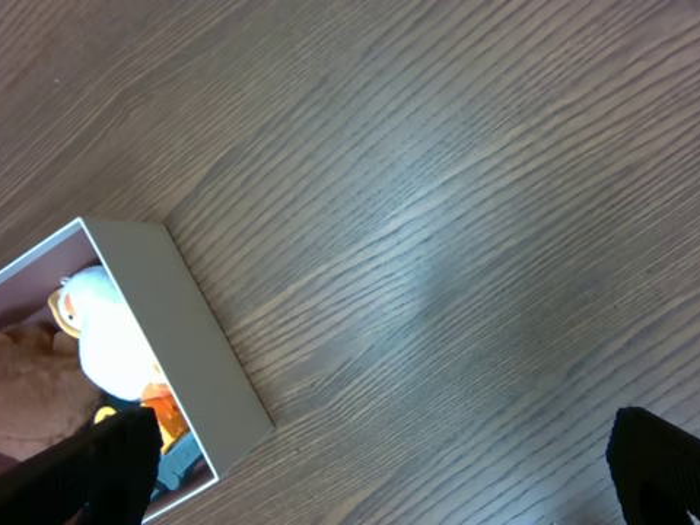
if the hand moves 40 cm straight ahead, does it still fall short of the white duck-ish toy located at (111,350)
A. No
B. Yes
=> A
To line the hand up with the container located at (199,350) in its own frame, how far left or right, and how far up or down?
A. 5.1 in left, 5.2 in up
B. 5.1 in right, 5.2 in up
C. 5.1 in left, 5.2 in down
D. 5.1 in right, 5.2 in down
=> C
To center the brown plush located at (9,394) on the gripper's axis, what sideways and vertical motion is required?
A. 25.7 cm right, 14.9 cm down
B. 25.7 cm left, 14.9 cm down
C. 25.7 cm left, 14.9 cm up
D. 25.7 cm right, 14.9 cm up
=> B
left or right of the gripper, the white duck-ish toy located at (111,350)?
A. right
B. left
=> B
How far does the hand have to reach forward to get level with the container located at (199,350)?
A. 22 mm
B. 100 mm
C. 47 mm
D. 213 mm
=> D
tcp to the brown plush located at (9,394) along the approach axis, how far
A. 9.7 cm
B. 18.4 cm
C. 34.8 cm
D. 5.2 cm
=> B
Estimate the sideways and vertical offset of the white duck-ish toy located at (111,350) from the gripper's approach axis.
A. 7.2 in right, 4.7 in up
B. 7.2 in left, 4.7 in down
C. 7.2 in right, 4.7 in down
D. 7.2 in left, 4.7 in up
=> B
